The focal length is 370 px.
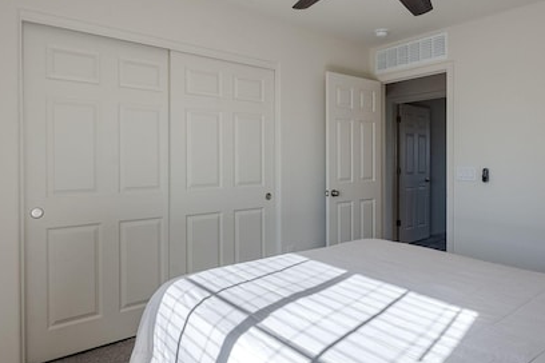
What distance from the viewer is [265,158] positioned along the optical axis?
129 inches

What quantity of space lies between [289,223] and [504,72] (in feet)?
7.46

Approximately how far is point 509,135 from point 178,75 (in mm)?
2730

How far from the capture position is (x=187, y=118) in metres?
2.87

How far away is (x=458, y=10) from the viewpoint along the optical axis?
287 cm

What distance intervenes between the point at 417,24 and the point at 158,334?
3203 millimetres

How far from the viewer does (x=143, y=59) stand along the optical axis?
269 centimetres

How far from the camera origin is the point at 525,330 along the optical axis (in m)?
1.12

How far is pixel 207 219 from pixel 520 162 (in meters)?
2.59

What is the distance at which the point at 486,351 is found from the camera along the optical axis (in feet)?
3.29

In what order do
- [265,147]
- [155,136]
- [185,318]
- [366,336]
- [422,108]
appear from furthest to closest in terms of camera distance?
[422,108], [265,147], [155,136], [185,318], [366,336]

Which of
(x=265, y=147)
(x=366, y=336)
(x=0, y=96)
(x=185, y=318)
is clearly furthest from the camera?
(x=265, y=147)

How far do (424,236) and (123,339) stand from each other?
14.2 ft

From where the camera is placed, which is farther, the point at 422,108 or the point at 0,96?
the point at 422,108

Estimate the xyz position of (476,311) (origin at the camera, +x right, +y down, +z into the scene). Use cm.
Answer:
(72, 45, 126)

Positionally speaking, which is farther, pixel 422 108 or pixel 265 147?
pixel 422 108

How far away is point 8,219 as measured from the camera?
222 cm

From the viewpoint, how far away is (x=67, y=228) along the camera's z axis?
249cm

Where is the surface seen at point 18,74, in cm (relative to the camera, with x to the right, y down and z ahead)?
(-144, -62, 220)

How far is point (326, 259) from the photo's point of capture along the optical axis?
195cm

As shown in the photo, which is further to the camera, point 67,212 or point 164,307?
point 67,212

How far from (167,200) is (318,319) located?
1874mm

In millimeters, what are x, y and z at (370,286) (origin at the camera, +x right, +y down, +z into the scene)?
(415, 434, 1533)
